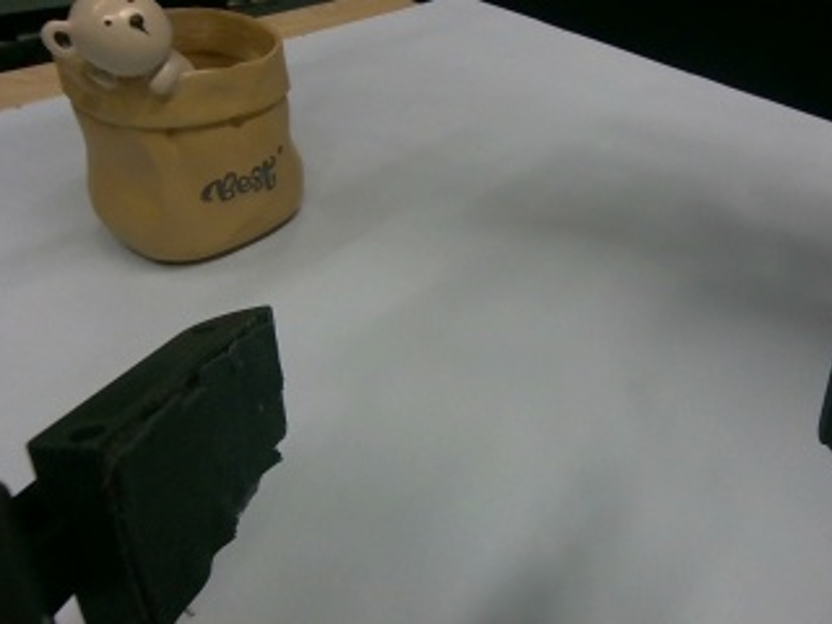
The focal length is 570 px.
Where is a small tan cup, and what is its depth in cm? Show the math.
Position in the image: (191, 152)
Edge pixels: (89, 160), (288, 109)
Size in pixels = √((288 - 89)² + (160 - 109)²) = 205 px
Physical size ≈ 7.6 cm
Distance = focal length × physical size / size in pixels = 570 × 7.6 / 205 = 21.1 cm
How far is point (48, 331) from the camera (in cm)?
20.3
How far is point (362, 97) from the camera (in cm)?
37.2
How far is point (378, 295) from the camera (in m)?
0.24
